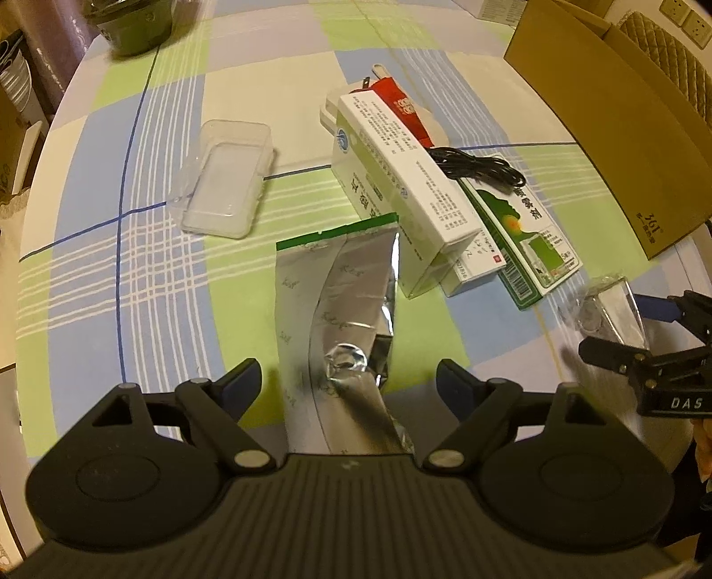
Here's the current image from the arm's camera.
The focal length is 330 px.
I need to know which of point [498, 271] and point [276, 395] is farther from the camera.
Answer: point [498, 271]
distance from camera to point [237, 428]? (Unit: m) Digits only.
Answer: 0.072
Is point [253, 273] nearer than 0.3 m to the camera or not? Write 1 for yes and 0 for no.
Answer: 1
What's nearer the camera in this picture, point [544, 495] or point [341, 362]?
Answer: point [544, 495]
